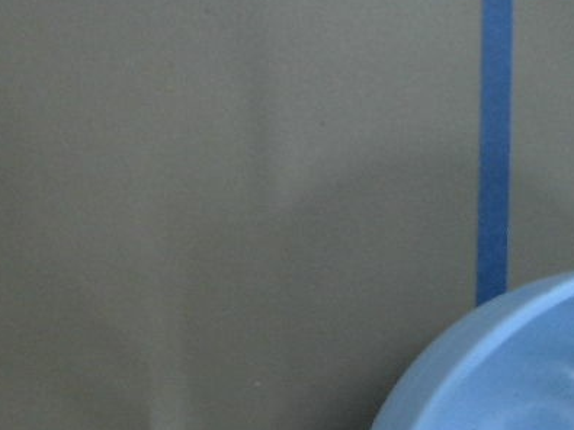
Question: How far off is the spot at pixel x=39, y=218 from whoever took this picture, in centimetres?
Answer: 16.3 cm

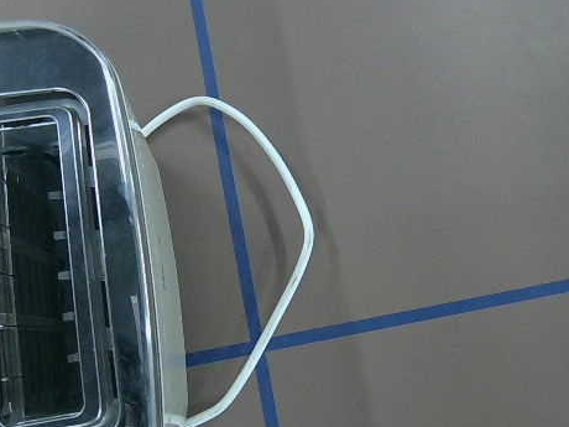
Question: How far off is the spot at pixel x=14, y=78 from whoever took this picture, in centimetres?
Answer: 27.8 cm

